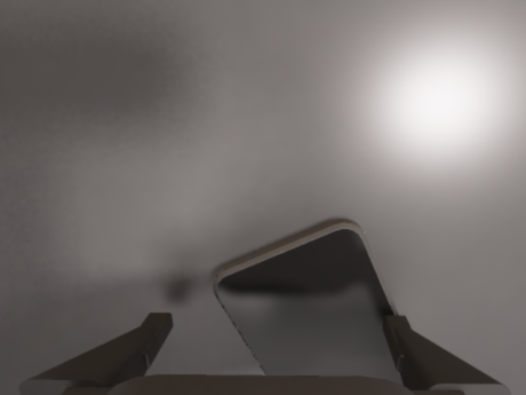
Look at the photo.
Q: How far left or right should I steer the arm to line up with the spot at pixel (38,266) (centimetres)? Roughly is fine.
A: 10 cm to the left
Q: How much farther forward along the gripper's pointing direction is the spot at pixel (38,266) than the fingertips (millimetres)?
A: About 9 mm
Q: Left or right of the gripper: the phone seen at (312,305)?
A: Right
